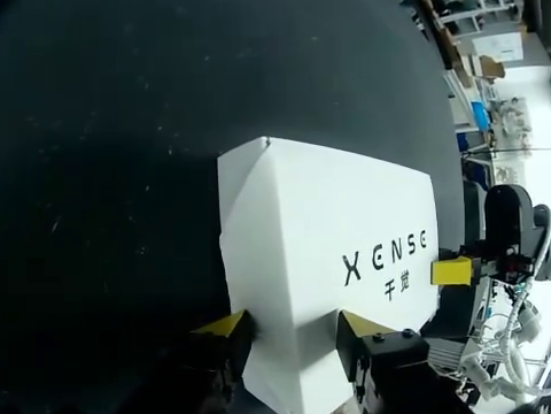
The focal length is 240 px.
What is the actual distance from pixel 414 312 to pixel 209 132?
207 mm

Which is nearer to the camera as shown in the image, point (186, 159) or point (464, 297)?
point (186, 159)

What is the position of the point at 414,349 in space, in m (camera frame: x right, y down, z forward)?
(0.046, 0.047, 0.061)

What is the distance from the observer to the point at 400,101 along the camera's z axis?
272 mm

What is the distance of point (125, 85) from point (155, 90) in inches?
0.67

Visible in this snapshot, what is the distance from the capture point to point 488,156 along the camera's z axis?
8.935 ft

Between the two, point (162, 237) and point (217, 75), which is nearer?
point (162, 237)

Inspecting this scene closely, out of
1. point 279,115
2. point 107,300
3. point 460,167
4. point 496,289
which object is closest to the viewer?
point 107,300

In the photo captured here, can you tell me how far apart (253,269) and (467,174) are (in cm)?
427.3

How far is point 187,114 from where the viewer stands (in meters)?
0.115

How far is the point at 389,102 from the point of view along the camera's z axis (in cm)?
25.1

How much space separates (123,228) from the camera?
0.094 metres

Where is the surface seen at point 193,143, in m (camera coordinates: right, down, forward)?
(-0.042, -0.033, 0.117)

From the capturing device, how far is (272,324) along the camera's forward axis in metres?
0.099

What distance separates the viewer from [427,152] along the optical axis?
1.052 ft

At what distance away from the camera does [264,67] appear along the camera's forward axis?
0.478ft

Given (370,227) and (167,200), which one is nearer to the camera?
(167,200)

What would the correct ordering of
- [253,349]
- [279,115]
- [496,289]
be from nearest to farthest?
[253,349], [279,115], [496,289]

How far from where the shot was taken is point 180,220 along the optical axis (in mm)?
111

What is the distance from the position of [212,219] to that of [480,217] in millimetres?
1137

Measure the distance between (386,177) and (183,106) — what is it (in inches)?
5.15

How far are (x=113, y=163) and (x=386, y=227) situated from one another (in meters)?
0.157

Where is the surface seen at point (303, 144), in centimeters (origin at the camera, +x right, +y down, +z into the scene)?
(1.2, -2.8, 10.6)
